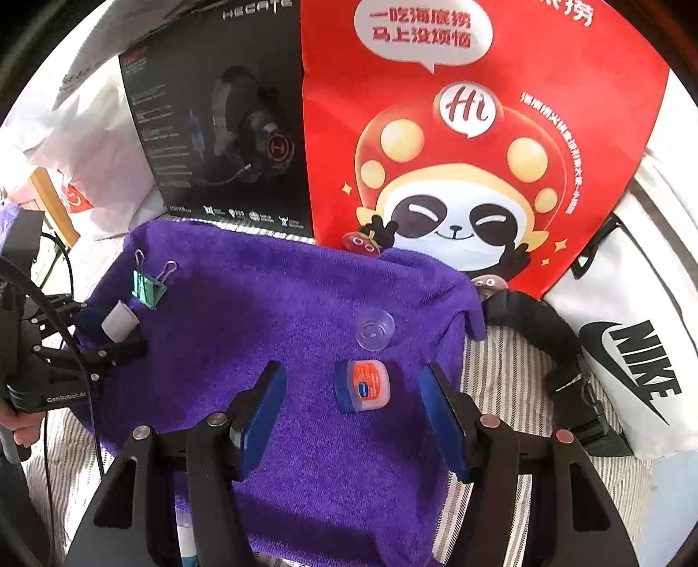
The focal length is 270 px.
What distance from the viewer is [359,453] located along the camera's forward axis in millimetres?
150

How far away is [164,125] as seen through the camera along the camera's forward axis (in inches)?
7.30

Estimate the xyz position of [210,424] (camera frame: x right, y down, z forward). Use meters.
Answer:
(-0.043, 0.042, 0.067)

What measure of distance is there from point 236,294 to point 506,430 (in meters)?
0.22

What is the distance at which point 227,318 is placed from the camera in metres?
0.21

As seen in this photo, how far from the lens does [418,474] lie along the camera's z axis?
0.14 metres

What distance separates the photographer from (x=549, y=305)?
20.6 centimetres

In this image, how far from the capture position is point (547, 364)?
0.19 meters

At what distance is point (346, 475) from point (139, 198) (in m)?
0.37

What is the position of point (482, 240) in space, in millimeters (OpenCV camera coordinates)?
(99, -33, 184)

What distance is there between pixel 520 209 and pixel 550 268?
0.07m

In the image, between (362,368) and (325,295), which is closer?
(362,368)

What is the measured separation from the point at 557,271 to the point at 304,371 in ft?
0.74

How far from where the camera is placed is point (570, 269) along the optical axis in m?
0.18

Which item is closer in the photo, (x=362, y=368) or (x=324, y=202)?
(x=362, y=368)

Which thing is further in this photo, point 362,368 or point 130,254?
point 130,254

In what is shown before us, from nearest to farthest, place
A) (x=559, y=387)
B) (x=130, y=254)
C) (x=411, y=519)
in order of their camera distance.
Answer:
(x=411, y=519), (x=559, y=387), (x=130, y=254)

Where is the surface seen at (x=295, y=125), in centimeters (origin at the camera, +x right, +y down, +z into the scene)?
(-4.0, -11.8, 17.4)

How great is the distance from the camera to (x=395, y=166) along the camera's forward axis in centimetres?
16.3

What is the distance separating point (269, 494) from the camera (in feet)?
0.43

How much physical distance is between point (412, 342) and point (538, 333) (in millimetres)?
120

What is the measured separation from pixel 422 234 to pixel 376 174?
57 mm

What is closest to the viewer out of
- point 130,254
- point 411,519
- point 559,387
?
point 411,519
